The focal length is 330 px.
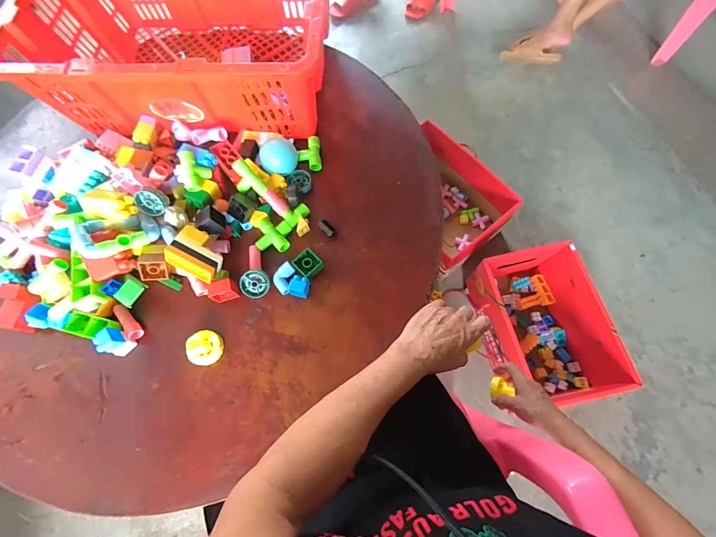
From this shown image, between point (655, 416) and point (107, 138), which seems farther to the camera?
point (655, 416)

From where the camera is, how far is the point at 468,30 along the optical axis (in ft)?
5.46

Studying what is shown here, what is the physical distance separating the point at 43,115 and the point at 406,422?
86.8cm

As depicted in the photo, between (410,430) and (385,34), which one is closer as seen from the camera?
(410,430)

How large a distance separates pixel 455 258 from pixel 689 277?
2.405 feet

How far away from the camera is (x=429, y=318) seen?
0.43m

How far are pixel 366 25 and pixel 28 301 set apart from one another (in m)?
1.74

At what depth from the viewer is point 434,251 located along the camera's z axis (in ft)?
1.59

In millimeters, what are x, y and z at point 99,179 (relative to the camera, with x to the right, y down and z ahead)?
(-392, -135, 501)

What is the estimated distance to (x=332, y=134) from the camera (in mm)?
574

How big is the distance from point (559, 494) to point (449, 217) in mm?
877

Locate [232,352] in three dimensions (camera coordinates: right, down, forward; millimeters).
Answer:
(-171, 113, 449)

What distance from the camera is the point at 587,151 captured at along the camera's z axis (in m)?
1.25

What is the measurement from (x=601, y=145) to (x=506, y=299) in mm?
764

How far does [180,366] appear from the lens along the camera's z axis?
0.45 metres

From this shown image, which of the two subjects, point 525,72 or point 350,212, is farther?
point 525,72

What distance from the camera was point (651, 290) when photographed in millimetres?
1049

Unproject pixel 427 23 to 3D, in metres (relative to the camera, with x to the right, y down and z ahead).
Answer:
(0.333, -1.172, 1.586)

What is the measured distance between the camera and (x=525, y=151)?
1.28m

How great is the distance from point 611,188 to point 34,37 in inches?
59.64

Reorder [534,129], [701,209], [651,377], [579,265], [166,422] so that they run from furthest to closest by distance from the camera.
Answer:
[534,129], [701,209], [651,377], [579,265], [166,422]

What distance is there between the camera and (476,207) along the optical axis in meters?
1.12

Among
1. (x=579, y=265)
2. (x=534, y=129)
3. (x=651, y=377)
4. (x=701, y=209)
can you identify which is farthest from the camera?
(x=534, y=129)
